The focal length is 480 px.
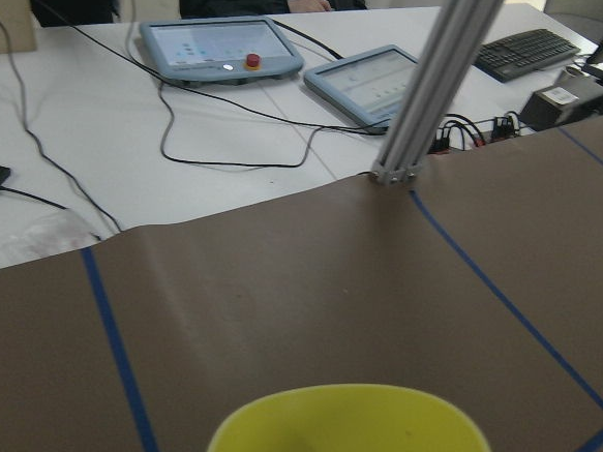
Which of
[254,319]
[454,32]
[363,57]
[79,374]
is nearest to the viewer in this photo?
[79,374]

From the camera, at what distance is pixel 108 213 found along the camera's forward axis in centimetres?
65.8

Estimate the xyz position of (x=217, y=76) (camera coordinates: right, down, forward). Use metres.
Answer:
(-0.156, -0.279, 0.891)

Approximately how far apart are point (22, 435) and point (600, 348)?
1.880 ft

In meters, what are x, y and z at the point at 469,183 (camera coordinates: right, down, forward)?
(0.244, -0.062, 0.697)

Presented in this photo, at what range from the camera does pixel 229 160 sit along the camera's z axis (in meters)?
0.764

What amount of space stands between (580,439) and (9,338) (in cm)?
52.9

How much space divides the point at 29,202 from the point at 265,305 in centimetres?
37.7

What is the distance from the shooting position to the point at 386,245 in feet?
1.901

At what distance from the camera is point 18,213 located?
62.3cm

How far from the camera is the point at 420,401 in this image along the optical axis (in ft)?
0.530

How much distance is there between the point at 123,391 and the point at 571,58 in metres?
1.407

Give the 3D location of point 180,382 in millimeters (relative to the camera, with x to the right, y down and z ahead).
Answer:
(-105, 136, 419)

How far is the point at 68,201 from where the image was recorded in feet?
2.168

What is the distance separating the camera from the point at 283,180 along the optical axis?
757 millimetres

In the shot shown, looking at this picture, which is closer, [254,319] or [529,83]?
[254,319]

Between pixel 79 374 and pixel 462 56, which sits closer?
pixel 79 374

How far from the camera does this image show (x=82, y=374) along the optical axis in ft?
1.335

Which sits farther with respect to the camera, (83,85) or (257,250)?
(83,85)

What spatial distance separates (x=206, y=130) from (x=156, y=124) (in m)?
0.081

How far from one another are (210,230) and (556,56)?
119.2 centimetres

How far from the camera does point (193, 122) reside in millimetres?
815

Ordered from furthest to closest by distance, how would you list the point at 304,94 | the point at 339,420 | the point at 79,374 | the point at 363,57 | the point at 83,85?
1. the point at 363,57
2. the point at 304,94
3. the point at 83,85
4. the point at 79,374
5. the point at 339,420
